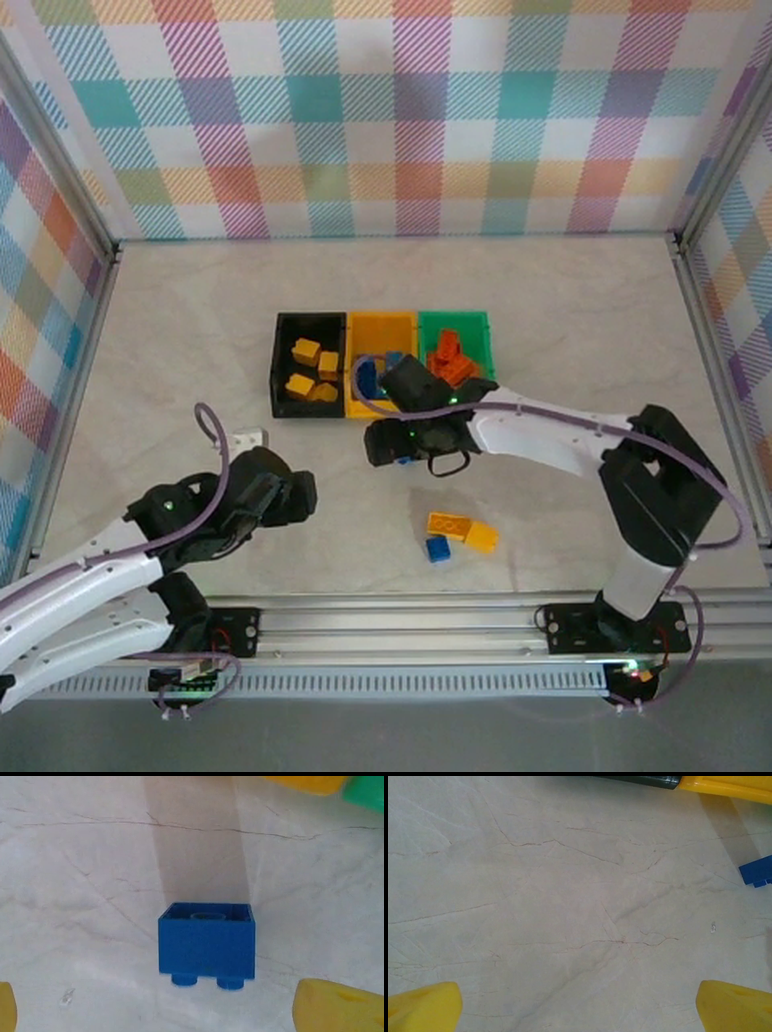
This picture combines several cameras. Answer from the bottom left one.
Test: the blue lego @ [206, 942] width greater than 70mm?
no

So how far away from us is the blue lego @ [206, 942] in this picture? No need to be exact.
approximately 114mm

